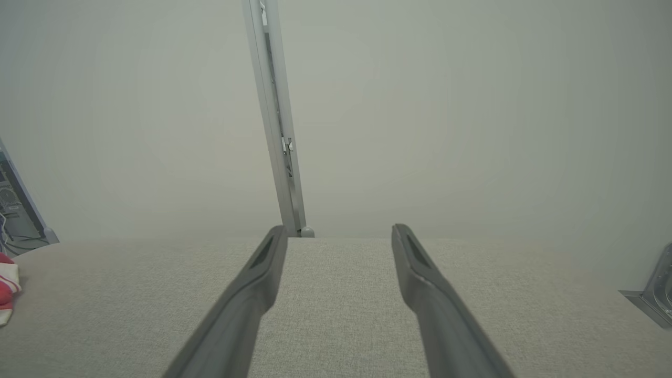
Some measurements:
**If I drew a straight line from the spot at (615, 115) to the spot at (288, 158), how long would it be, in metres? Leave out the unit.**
0.731

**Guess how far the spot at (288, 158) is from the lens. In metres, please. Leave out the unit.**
0.687

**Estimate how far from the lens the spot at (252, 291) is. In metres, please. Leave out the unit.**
0.075

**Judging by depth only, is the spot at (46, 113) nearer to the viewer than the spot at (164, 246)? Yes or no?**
No.

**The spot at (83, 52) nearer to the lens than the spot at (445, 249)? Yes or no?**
No.

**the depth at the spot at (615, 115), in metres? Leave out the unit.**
0.506

